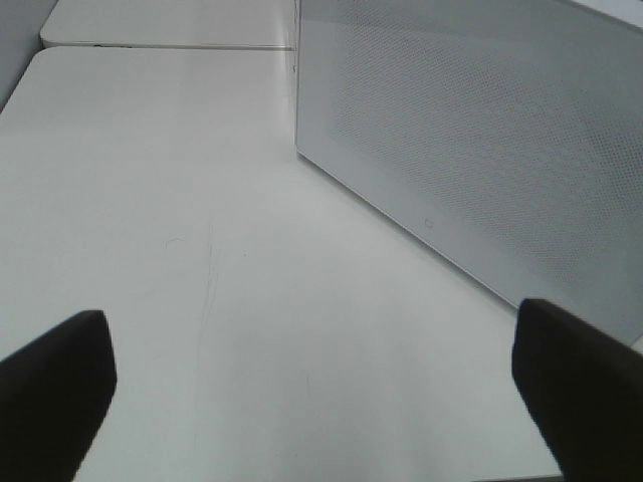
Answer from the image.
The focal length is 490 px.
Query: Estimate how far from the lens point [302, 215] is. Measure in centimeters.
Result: 48.0 cm.
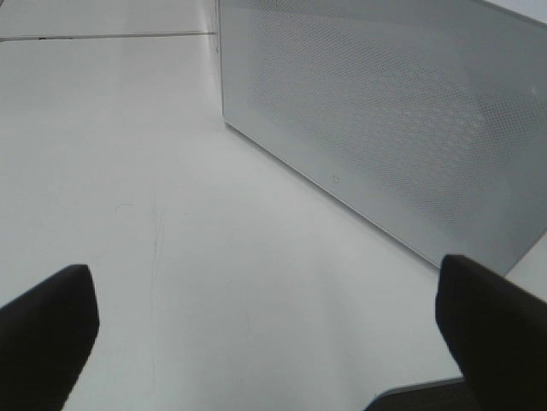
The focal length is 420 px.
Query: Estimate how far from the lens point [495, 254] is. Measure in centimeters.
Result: 34.5 cm.
